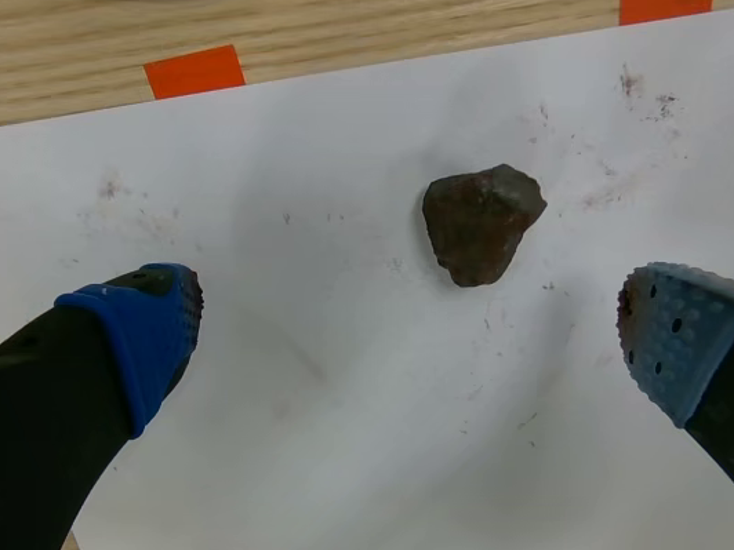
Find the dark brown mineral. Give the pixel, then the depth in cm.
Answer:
[480, 222], 11.6 cm

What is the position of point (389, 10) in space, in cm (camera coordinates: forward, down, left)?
(11.4, -5.5, -0.5)

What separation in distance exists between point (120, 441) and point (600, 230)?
0.115m

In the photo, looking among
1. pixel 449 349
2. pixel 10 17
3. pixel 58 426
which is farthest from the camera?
pixel 449 349

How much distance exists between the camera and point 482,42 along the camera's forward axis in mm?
117

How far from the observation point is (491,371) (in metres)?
0.146

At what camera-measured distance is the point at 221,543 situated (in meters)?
0.164

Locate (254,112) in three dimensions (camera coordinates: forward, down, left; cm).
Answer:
(12.0, -3.6, 2.5)

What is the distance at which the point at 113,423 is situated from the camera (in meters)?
0.087

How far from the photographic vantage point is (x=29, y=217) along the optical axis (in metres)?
0.126

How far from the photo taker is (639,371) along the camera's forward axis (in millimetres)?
102

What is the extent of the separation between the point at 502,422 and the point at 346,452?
45 millimetres

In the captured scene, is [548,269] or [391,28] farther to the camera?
[548,269]

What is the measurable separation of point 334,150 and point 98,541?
0.450 ft

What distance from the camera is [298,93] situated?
0.119m

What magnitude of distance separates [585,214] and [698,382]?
2.20 inches

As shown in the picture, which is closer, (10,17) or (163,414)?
(10,17)

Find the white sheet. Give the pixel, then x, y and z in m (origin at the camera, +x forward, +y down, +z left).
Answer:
(334, 488), at (0.158, 0.063, 0.010)

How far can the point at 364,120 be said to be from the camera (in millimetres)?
122
